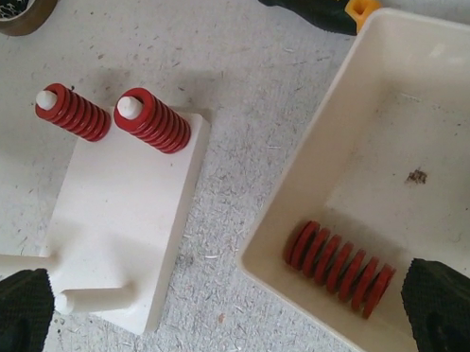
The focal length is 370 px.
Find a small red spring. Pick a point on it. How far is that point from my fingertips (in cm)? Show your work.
Where the fingertips would meet: pixel (221, 283), depth ~ 9.6 cm
Small red spring: pixel (146, 117), depth ~ 22.8 cm
Ahead = object depth - fingertip depth = 22.8 - 9.6 = 13.2 cm
Right of the fingertips ~ -4.5 cm
Down from the fingertips ~ -5.7 cm
Straight-line distance = sqrt(ahead**2 + right**2 + down**2) = sqrt(13.2**2 + (-4.5)**2 + (-5.7)**2) = 15.1 cm
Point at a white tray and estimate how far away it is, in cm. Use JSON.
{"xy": [454, 127], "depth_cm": 21.0}
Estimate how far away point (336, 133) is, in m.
0.198
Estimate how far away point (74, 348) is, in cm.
28.0
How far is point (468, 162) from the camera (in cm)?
20.2
